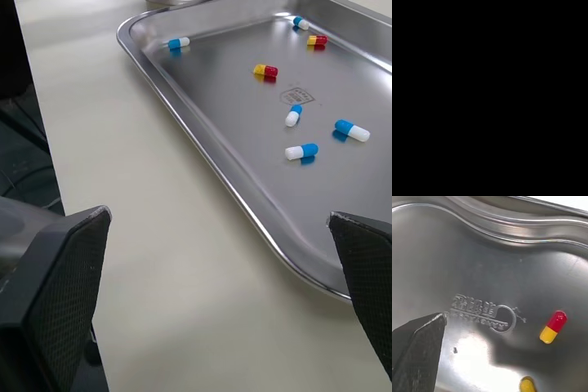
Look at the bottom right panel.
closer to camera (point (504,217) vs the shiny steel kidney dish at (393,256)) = point (504,217)
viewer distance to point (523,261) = 14.0 centimetres
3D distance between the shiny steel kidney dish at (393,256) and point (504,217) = 7.2 centimetres
